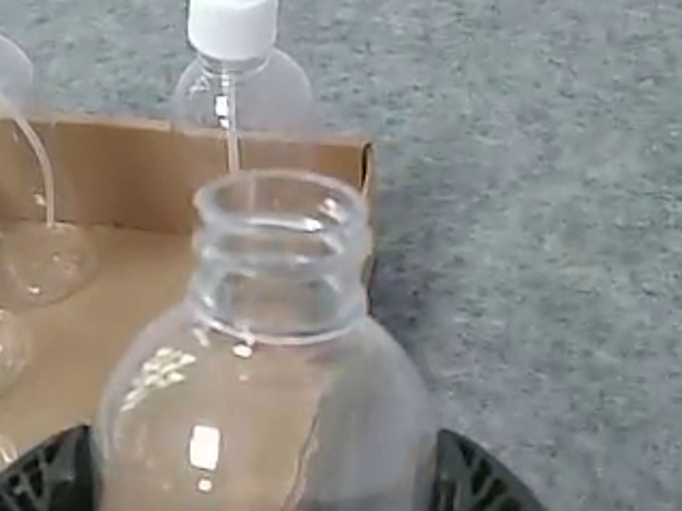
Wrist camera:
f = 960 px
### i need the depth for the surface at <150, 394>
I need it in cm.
Estimated at 12.0cm.

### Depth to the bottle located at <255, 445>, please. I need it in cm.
The depth is 11.7cm.

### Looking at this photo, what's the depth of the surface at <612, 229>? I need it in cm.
The surface at <612, 229> sits about 34.8cm away.

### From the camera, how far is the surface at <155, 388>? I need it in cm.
12.0cm or so.

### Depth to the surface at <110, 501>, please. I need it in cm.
It's about 11.7cm away.

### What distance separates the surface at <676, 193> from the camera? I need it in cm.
35.9cm, roughly.

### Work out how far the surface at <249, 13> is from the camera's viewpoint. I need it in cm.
23.7cm from the camera.

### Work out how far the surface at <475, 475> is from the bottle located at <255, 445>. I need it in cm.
Roughly 2.8cm in a straight line.

